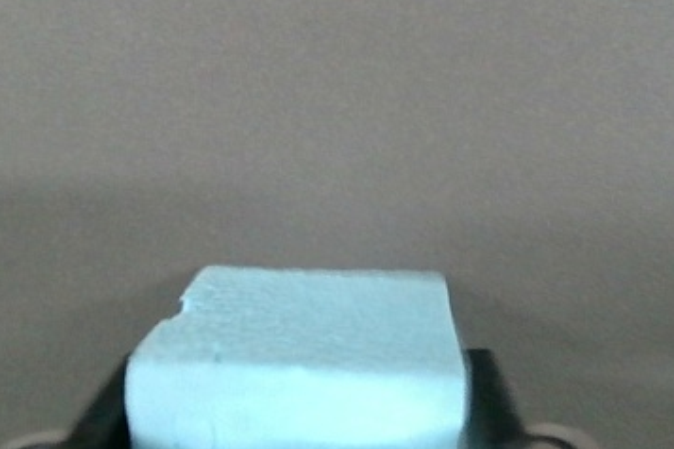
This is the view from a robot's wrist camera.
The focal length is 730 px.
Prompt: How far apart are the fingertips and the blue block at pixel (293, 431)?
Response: approx. 40 mm

